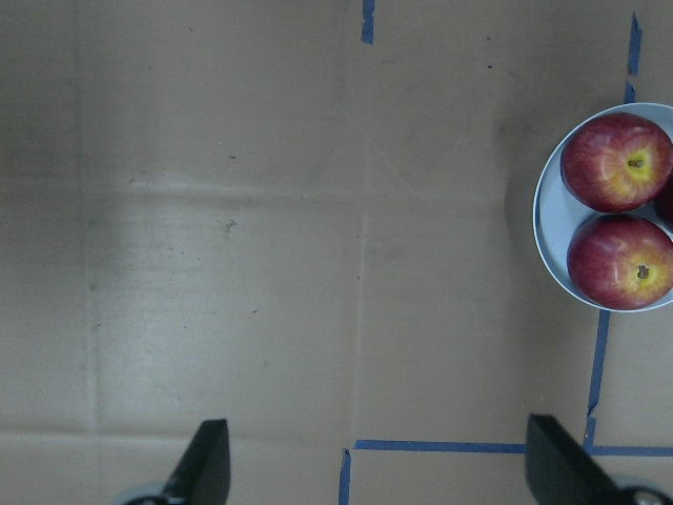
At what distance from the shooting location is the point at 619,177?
14.47 inches

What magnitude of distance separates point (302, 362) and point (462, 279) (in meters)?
0.167

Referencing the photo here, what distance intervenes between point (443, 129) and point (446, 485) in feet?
1.114

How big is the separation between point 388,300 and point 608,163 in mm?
209

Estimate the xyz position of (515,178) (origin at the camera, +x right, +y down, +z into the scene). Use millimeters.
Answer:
(159, -68, 435)

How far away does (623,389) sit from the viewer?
46.6cm

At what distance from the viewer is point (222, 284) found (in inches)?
17.49

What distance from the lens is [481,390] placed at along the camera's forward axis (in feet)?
1.520

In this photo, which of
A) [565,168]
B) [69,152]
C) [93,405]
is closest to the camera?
[565,168]

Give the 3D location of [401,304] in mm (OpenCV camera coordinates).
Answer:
(58, 46, 450)

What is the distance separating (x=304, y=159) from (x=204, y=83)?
0.349ft

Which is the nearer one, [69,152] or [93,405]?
[69,152]

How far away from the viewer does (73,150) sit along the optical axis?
1.394 feet

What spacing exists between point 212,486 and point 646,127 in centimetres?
39.0

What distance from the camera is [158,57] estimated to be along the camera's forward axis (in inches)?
16.35

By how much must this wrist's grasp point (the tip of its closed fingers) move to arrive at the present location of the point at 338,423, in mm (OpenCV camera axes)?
(-12, 104, 305)

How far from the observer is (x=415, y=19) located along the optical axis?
1.361 feet

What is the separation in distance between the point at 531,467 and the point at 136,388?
0.404 metres

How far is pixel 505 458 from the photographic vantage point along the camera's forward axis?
47.4 cm

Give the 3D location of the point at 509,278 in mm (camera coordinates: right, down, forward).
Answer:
(157, 22, 448)

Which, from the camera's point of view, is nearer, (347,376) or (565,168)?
(565,168)

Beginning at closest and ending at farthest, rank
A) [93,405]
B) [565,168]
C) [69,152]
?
[565,168] → [69,152] → [93,405]

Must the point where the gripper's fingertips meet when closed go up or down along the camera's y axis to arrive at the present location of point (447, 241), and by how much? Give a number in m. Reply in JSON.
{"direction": "up", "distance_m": 0.069}

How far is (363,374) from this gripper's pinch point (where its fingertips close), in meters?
0.304

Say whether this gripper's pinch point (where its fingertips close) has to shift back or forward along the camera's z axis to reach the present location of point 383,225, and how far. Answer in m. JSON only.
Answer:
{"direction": "forward", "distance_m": 0.279}

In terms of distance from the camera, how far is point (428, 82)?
423 mm

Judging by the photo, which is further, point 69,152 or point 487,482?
point 487,482
